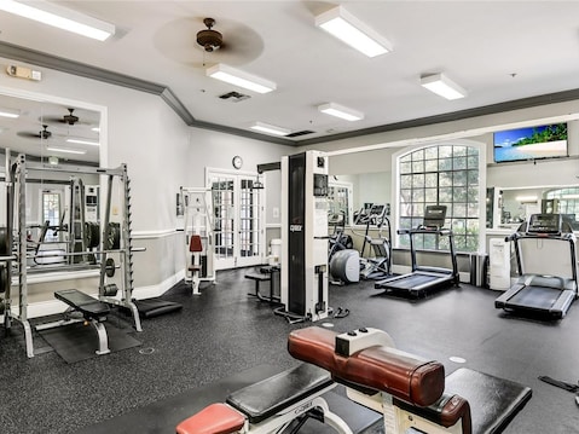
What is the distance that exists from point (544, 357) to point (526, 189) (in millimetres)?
4202

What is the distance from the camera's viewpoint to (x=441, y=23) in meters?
3.97

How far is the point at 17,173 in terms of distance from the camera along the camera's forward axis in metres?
3.56

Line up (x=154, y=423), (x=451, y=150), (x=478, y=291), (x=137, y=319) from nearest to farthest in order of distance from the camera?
(x=154, y=423) < (x=137, y=319) < (x=478, y=291) < (x=451, y=150)

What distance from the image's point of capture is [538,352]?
12.6 ft

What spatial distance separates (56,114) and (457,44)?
5183 millimetres

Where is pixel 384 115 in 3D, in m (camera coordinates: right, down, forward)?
(1.96, -2.13, 7.63)

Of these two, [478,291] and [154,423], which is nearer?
[154,423]

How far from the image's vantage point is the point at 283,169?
484 centimetres

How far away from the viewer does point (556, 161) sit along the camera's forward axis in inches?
262

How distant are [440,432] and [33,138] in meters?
5.18

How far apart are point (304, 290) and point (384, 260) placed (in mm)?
3947

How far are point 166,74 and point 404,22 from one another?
3.18m

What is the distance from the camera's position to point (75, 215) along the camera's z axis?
15.2 feet

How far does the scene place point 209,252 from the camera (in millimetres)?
6634

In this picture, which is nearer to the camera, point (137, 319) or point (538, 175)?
point (137, 319)

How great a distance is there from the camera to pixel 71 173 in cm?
462

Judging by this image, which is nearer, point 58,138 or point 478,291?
point 58,138

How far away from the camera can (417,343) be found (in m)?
3.97

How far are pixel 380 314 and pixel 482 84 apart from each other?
399cm

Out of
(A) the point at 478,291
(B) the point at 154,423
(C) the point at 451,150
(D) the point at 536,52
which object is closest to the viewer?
(B) the point at 154,423

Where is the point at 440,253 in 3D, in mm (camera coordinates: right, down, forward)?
(3172, 772, 7910)

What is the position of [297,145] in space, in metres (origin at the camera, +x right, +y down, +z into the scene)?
(0.20, -2.04, 10.16)
